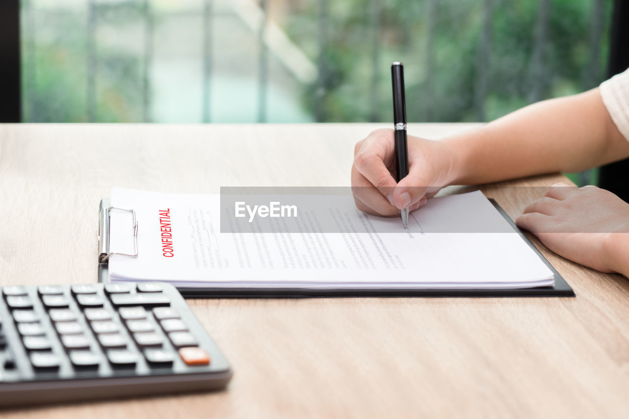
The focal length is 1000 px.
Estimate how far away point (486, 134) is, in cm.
85.8
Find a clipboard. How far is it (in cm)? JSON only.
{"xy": [335, 293], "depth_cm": 61.9}
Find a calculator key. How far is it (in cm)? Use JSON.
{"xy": [140, 299], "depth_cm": 56.6}
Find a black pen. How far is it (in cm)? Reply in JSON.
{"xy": [400, 129], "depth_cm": 75.3}
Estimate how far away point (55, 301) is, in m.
0.55
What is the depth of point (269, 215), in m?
0.73
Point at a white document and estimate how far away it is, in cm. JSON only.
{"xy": [316, 253], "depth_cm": 65.9}
